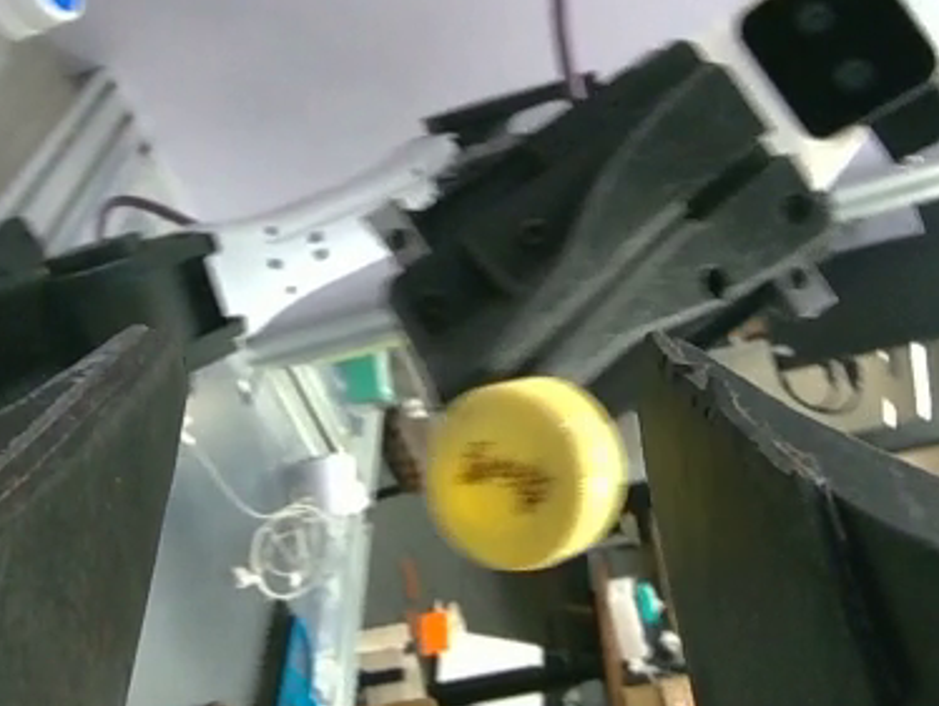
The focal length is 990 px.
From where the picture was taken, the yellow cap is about 154 mm away.
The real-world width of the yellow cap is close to 32 mm.
